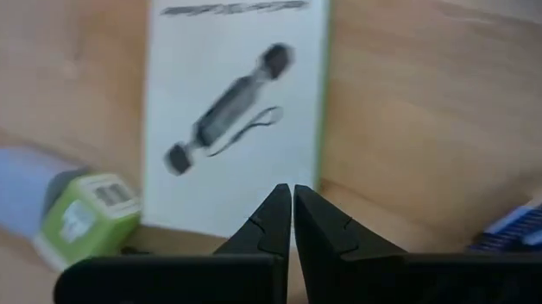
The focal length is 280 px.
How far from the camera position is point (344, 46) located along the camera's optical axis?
0.417 ft

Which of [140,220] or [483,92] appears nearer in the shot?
[483,92]

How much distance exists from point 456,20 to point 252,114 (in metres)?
0.094

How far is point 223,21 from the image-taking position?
125 mm

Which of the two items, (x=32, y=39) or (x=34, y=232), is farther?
(x=32, y=39)

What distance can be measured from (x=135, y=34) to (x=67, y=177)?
8.7 centimetres

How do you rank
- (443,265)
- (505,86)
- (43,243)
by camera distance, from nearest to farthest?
(443,265) < (505,86) < (43,243)

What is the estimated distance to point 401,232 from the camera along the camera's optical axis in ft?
0.418

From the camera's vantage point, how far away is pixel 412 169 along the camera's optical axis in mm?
124

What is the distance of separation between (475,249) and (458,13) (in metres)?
0.099

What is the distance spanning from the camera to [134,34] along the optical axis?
0.152 m

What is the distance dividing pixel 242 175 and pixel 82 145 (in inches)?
4.19

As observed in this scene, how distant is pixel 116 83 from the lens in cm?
15.7

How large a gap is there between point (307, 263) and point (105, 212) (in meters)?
0.101

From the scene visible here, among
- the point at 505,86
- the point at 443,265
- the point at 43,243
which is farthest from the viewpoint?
the point at 43,243

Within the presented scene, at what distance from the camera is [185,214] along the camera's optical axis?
0.140 meters

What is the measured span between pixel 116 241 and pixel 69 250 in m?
0.021

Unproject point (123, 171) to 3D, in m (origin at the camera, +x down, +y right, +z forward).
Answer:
(0.011, -0.084, 0.160)

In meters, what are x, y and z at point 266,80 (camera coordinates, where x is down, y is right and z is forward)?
(-0.031, -0.002, 0.123)

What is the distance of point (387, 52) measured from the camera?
4.84 inches

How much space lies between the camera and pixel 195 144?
0.438 feet

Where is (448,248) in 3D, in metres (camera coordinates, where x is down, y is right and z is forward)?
(0.043, 0.079, 0.123)

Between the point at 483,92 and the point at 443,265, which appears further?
the point at 483,92
